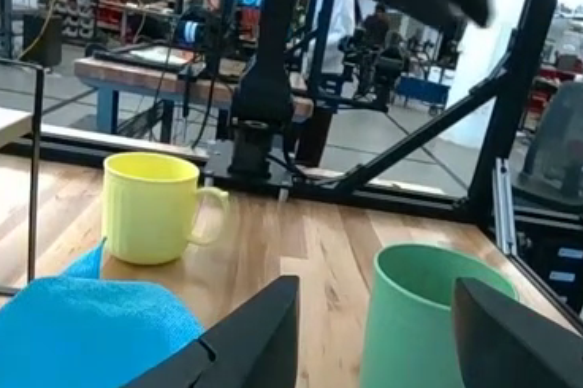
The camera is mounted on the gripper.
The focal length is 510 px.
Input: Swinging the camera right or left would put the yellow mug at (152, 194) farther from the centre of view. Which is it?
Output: right
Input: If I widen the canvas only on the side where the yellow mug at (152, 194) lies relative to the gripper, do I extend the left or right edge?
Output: left
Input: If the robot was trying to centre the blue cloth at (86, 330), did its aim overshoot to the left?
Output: no
